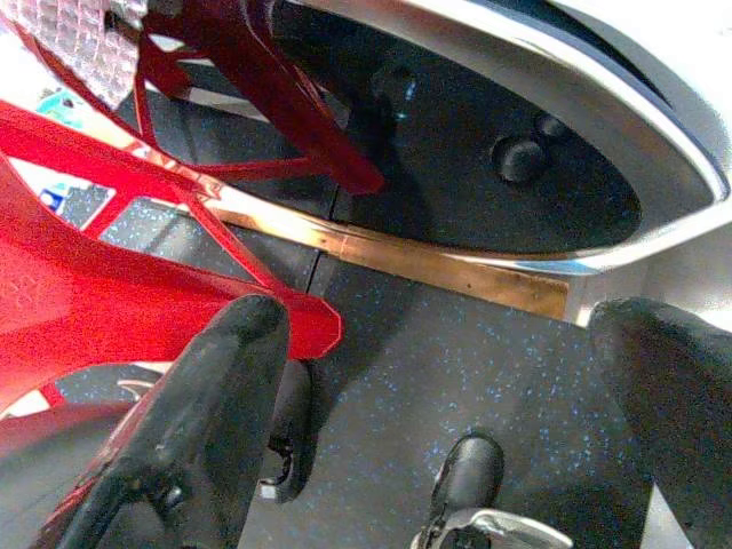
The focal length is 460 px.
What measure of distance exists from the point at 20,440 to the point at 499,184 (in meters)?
0.499

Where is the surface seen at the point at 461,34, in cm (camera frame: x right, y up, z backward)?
(3.4, 8.5, -16.7)

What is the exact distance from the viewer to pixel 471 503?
0.529 m

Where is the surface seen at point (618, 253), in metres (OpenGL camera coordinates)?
(0.256, 0.016, -0.470)

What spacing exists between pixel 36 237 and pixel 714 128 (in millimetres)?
346

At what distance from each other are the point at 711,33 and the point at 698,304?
529mm

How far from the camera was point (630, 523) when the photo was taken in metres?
0.545

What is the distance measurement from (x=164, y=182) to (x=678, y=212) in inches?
24.62

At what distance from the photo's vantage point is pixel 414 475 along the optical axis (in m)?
0.599

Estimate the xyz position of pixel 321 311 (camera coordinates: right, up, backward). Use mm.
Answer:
(-57, -55, -597)

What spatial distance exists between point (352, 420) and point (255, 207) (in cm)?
36.2

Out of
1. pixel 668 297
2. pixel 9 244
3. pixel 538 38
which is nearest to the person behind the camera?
pixel 538 38

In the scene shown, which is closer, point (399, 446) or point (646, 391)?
point (646, 391)

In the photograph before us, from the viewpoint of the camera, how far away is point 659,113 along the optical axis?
0.170 metres

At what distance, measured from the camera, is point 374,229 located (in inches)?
24.50

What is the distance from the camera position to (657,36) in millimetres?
167

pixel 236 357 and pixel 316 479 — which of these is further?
pixel 316 479

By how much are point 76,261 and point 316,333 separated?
13.07 inches

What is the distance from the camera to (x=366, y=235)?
2.182 feet

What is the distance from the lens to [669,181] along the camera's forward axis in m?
0.210

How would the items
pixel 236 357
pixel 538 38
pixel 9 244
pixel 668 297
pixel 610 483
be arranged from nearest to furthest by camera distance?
pixel 236 357 < pixel 538 38 < pixel 9 244 < pixel 610 483 < pixel 668 297

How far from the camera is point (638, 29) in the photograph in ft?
0.547

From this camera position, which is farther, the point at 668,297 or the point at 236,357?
the point at 668,297
